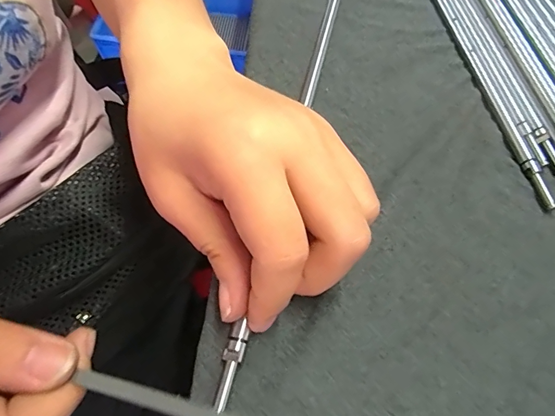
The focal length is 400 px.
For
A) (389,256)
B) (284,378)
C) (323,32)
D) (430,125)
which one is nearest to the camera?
(284,378)

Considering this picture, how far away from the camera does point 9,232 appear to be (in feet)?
0.832

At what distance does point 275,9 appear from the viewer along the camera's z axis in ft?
0.822

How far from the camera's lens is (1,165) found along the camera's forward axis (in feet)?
0.802

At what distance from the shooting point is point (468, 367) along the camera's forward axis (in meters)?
0.155

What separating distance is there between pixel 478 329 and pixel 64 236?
239mm

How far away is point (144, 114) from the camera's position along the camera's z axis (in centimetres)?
15.1

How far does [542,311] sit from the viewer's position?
164mm

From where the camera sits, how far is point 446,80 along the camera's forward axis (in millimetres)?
226

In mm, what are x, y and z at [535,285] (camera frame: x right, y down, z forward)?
(114, 34, 169)

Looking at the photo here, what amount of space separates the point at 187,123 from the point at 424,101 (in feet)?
0.471

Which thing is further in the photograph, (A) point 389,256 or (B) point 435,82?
(B) point 435,82

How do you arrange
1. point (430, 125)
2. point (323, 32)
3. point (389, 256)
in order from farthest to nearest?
point (323, 32), point (430, 125), point (389, 256)

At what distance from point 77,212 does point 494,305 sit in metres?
0.241

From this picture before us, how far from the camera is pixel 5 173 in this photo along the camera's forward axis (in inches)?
9.69

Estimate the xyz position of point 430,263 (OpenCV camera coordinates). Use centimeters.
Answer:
(6.9, 2.4, 17.4)

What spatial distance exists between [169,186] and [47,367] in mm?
74

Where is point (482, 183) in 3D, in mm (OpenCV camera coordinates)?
(105, -13, 194)

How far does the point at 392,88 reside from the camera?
22.2cm

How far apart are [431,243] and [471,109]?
91 millimetres

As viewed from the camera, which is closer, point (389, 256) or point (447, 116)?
point (389, 256)

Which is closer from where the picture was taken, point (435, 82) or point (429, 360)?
point (429, 360)

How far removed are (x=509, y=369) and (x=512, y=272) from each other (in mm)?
42
